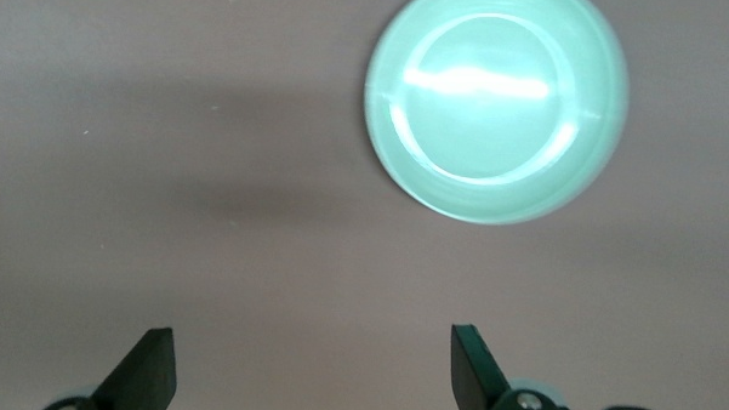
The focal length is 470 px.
Operator: In the wrist image, what vertical offset does the green plate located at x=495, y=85 have from the end effector's pointing axis? In mm, please. Roughly is fine. Reply in plain English.
Robot: The vertical component of the green plate's offset from the gripper axis, in the wrist image, is 97 mm up.
Operator: what's the side-to-side gap from the fingers to the green plate
In mm, please. Roughly is fine. Reply in plain English.
Robot: Relative to the jaws, the side-to-side position of the green plate is 136 mm right.
Operator: Would a 100 mm advance of the TCP along its approach vector fall short of the green plate? (Y/N)
Robot: Y
